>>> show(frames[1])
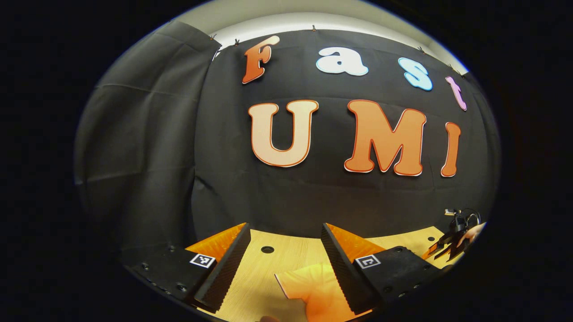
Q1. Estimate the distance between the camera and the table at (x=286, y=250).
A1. Looks like 50 centimetres.

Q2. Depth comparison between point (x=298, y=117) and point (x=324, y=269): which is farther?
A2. Point (x=298, y=117) is the more distant one.

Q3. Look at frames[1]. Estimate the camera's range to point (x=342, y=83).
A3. Its depth is about 48 centimetres.

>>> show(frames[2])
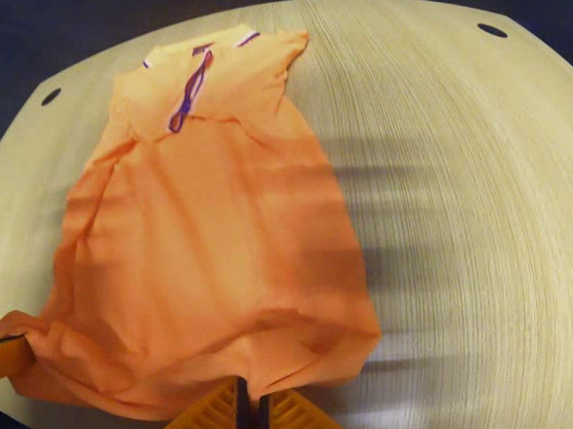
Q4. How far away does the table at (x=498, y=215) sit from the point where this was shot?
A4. About 20 centimetres from the camera.

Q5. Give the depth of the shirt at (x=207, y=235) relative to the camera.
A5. Close to 21 centimetres.

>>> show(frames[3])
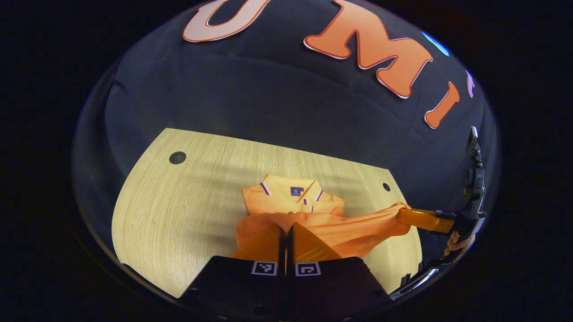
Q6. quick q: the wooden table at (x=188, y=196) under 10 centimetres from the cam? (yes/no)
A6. no

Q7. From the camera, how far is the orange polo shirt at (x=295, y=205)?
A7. It's 36 centimetres away.

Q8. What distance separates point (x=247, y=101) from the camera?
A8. The camera is 37 centimetres from point (x=247, y=101).

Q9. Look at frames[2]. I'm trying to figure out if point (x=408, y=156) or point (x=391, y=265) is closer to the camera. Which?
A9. Looks like point (x=391, y=265).

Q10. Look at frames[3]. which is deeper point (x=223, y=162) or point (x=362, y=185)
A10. Point (x=362, y=185) is the farther one.

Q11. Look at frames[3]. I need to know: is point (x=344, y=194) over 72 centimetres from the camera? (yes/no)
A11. no

